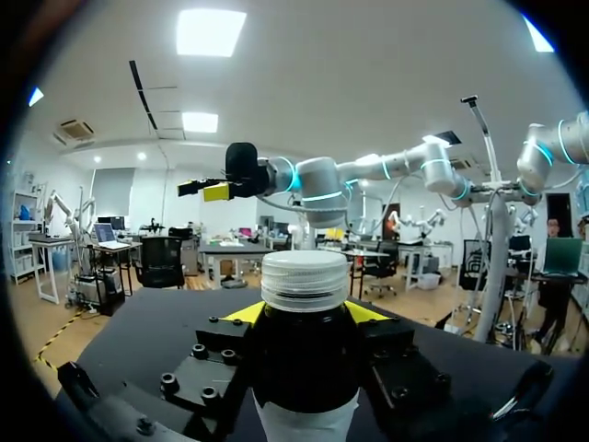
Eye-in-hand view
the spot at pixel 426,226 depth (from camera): 3.20 metres
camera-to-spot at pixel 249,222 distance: 4.27 metres
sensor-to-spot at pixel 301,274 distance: 0.09 metres
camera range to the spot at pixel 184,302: 0.43 metres
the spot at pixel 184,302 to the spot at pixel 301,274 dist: 0.50 metres
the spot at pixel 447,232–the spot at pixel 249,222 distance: 5.01 metres
